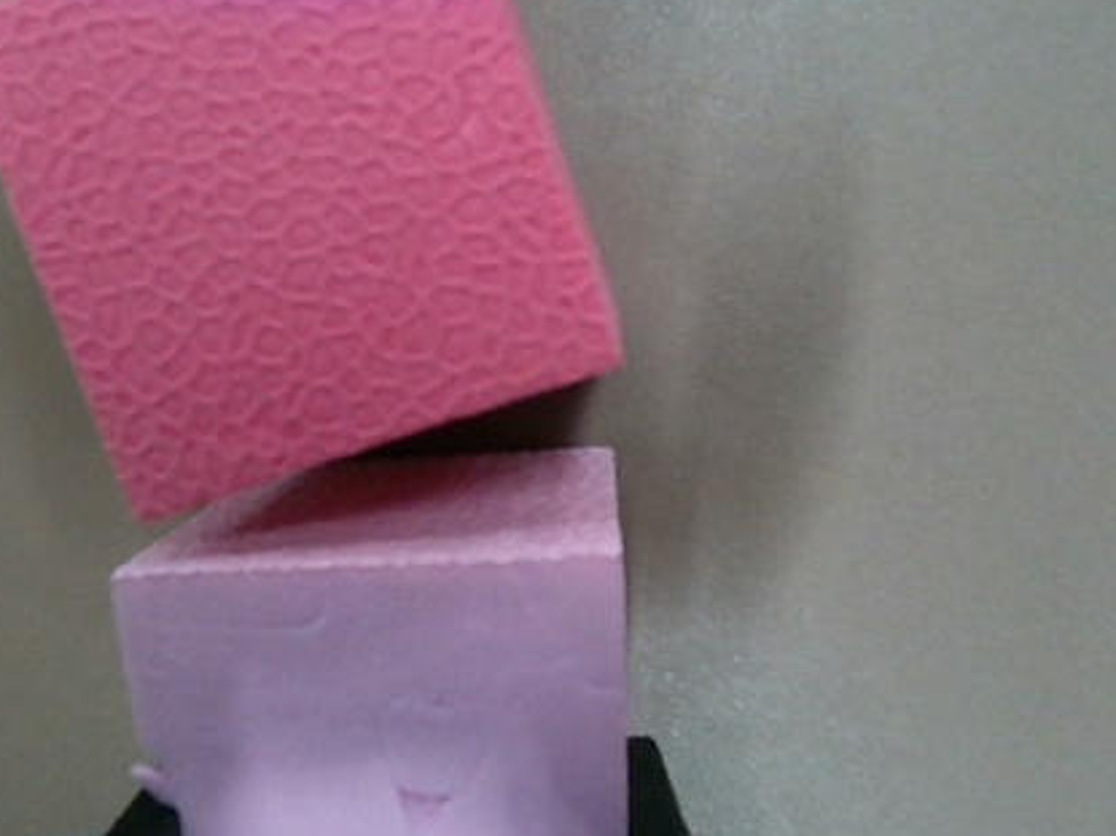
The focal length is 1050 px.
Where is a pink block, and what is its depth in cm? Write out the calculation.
Location: (270, 133)
Edge pixels: (40, 279), (536, 86)
Span in pixels = √((536 - 40)² + (279 - 86)²) = 532 px
Physical span ≈ 5.9 cm
Depth = focal length × physical span / span in pixels = 1050 × 5.9 / 532 = 11.6 cm
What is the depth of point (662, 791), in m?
0.139
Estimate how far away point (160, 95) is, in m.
0.113
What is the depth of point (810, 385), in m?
0.169
